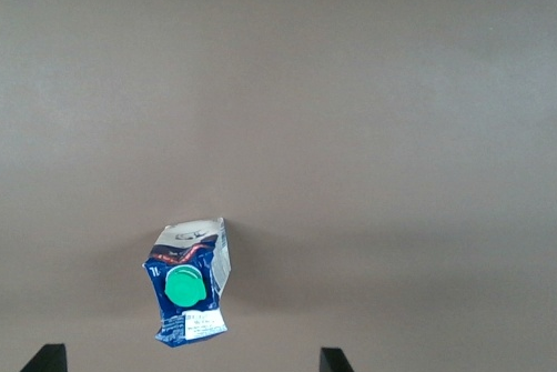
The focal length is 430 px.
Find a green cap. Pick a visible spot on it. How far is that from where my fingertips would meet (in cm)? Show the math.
Where the fingertips would meet: at (197, 358), depth ~ 16.4 cm
Green cap: at (184, 288), depth ~ 35.3 cm
Forward = object depth - fingertip depth = 35.3 - 16.4 = 18.9 cm
Right of the fingertips ~ -2.3 cm
Down from the fingertips ~ 1.1 cm
Distance = sqrt(forward**2 + right**2 + down**2) = sqrt(18.9**2 + (-2.3)**2 + 1.1**2) = 19.1 cm
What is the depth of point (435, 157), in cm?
53.1
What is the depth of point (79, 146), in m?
0.538
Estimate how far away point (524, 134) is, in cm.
52.6
